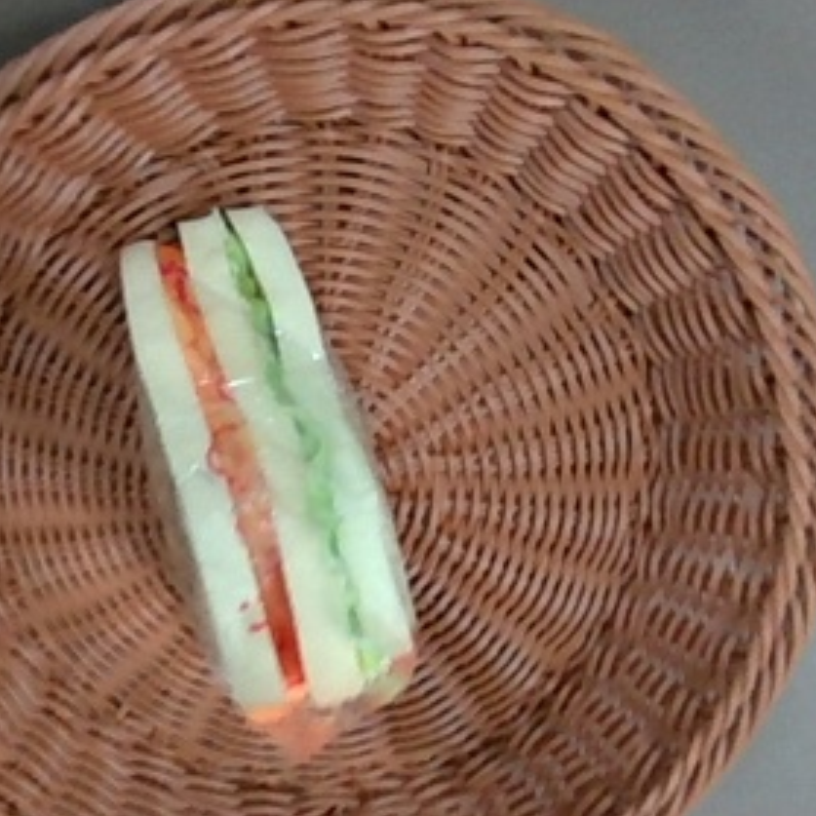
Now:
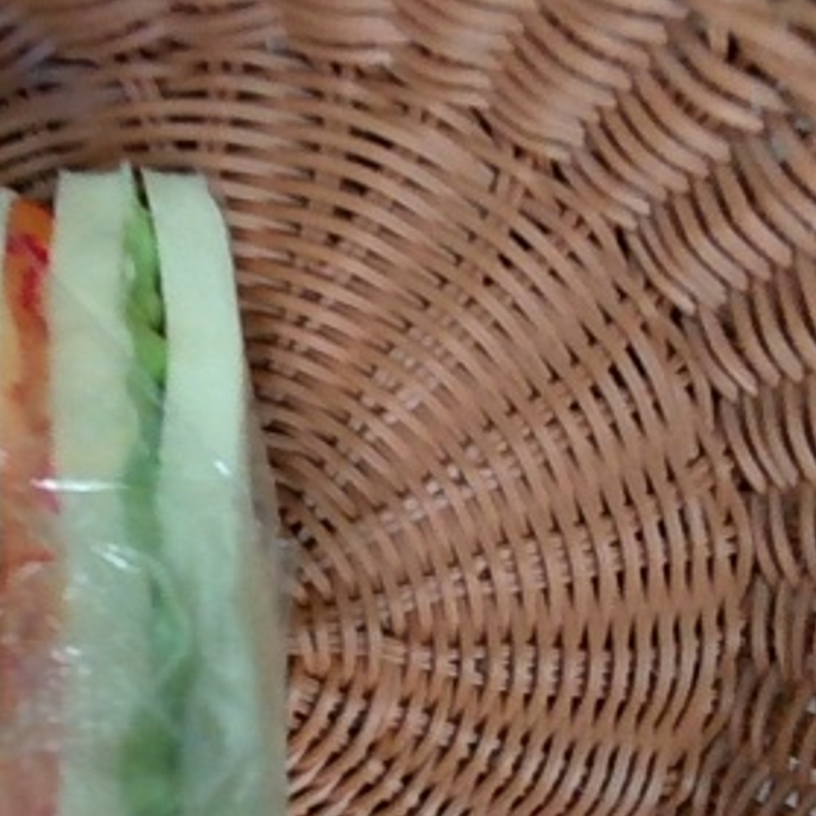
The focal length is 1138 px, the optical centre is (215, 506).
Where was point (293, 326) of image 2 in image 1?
[331, 279]
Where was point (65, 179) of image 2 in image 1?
[183, 227]
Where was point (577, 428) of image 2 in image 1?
[514, 300]
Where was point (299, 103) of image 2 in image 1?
[303, 150]
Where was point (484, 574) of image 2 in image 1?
[481, 402]
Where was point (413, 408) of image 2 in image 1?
[413, 310]
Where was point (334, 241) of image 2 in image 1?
[343, 224]
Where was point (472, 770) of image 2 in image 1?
[505, 529]
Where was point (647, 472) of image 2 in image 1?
[565, 317]
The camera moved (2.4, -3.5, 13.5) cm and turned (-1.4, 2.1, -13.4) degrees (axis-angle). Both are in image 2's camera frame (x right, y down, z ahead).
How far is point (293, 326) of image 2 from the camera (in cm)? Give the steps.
Same point in image 1: (331, 279)
Lens distortion: small
Corrected for the turn = (331, 279) rotated by (1.4, -2.1, 13.4) degrees = (342, 279)
Parallax in x = 342 - 293 = 49 px
Pixels from centre = 342 - 215 = 127 px
Depth = (focal length * move right - pixels from centre * move ahead) / parallax = (1138 * 2.4 - 127 * 13.5) / 49 = (2731.2 - 1714.5) / 49 = 1016.7 / 49 = 20.7 cm
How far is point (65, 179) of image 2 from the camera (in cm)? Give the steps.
Same point in image 1: (183, 227)
Lens distortion: small
Corrected for the turn = (183, 227) rotated by (1.4, -2.1, 13.4) degrees = (211, 193)
Parallax in x = 211 - 65 = 146 px
Pixels from centre = 211 - 215 = -4 px
Depth = (focal length * move right - pixels from centre * move ahead) / parallax = (1138 * 2.4 - (-4) * 13.5) / 146 = (2731.2 - (-54)) / 146 = 2785.2 / 146 = 19.1 cm
